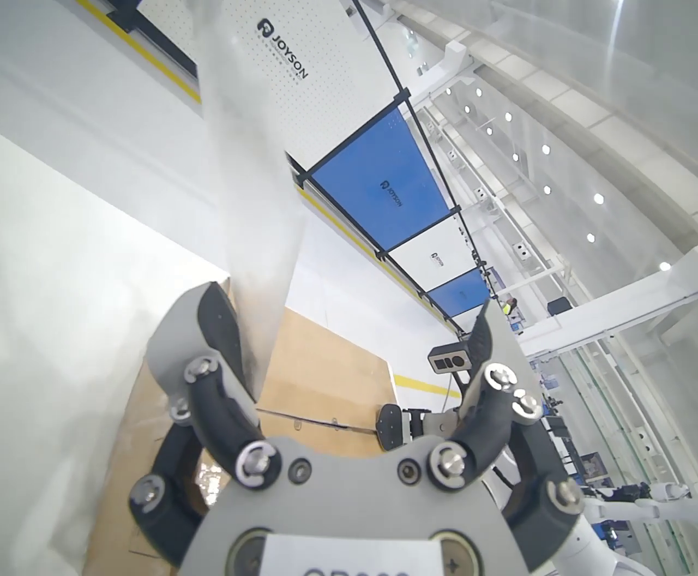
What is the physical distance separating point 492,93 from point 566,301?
463.7 cm

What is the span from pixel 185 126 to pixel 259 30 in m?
0.775

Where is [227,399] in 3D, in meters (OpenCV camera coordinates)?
(-0.036, 0.032, 0.073)

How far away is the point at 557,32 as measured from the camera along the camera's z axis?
11.440 feet

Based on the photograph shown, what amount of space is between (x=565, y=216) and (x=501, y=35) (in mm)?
3786

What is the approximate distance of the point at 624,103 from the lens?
3197 mm

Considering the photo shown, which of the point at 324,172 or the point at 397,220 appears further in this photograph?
the point at 397,220

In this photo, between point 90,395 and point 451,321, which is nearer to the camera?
point 90,395

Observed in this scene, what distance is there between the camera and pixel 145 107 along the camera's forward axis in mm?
1279

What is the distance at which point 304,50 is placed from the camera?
1.641m

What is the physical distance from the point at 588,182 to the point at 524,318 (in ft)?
9.559

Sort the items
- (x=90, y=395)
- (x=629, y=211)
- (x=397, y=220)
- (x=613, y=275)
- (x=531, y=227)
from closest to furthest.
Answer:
(x=90, y=395) → (x=397, y=220) → (x=629, y=211) → (x=613, y=275) → (x=531, y=227)

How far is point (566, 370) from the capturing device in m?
5.440

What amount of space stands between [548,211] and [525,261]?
46.82 inches

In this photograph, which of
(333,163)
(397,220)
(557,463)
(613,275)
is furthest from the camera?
(613,275)

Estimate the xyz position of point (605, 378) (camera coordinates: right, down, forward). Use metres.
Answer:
(4.933, 1.762, 4.787)

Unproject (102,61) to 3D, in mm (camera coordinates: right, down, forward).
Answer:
(-1265, -1139, 1157)

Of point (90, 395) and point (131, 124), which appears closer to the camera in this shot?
point (90, 395)

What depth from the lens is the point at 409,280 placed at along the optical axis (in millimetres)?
3882

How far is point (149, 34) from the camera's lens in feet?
4.744

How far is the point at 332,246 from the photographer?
2.417 m

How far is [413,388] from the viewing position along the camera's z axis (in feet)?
8.137

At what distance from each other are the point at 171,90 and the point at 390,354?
2494 mm
